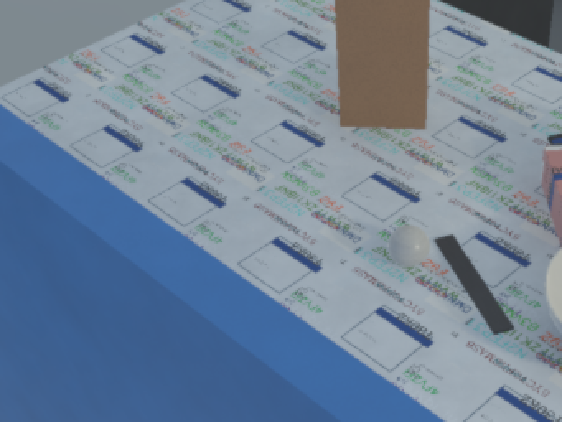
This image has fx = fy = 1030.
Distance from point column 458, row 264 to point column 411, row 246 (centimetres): 5.9
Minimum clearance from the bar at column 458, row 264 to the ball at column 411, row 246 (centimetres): 2.0
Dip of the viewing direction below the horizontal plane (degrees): 40
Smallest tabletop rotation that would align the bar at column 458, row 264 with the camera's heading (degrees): 13
